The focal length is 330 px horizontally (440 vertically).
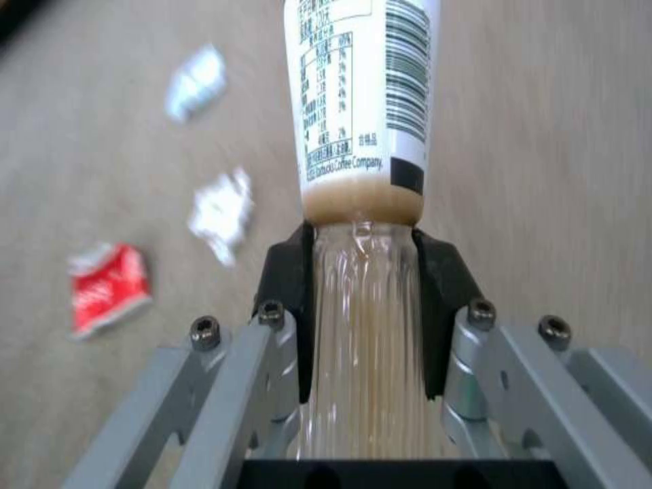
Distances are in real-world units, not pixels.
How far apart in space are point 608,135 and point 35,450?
835 mm

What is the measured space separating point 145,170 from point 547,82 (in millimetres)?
688

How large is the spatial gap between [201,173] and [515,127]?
19.09 inches

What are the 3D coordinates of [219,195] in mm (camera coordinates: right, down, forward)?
(-177, -59, 534)

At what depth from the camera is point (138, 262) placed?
0.530m

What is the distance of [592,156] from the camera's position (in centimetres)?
32.6

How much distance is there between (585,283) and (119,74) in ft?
3.507

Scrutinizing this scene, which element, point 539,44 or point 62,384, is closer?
point 539,44

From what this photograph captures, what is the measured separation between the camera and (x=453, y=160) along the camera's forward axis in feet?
1.273

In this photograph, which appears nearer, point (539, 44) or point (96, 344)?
point (539, 44)

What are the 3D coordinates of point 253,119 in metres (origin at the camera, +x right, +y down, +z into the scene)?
(-0.131, -0.163, 0.575)

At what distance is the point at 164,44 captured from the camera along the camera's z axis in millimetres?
841

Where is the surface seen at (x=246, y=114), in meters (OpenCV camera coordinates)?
(-0.148, -0.173, 0.589)

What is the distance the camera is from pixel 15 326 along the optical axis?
679 millimetres

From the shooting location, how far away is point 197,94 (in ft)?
2.117

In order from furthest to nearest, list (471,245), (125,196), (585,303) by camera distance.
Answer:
(125,196) > (471,245) > (585,303)

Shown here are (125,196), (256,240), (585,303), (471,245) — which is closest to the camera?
(585,303)

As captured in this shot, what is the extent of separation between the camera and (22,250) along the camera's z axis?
2.578 ft

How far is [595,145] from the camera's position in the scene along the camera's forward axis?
328mm

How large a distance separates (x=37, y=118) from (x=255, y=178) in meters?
1.008

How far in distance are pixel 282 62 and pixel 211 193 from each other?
22.0 centimetres

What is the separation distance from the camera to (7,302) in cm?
72.7

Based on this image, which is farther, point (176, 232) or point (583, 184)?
point (176, 232)
